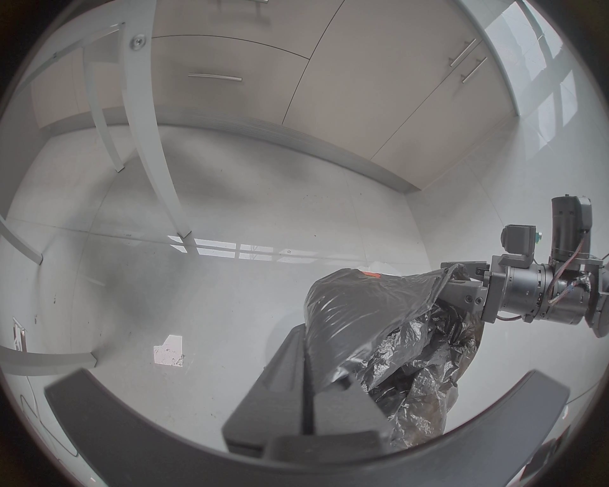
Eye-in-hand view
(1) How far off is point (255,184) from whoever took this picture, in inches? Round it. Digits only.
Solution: 18
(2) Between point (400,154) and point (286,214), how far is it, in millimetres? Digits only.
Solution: 551
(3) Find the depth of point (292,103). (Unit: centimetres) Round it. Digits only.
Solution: 40
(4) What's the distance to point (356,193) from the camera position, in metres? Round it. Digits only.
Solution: 0.66
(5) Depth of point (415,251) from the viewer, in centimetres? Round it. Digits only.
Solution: 69
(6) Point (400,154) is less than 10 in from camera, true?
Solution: Nope
